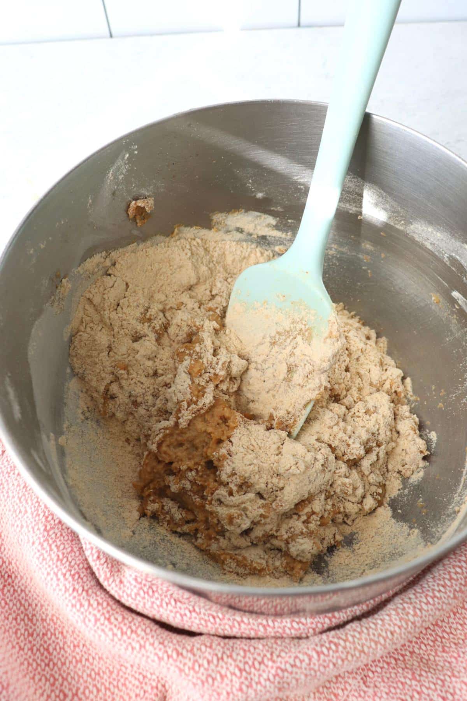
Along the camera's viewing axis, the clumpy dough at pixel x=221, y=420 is 40 cm out.
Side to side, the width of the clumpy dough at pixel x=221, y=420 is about 16 cm.
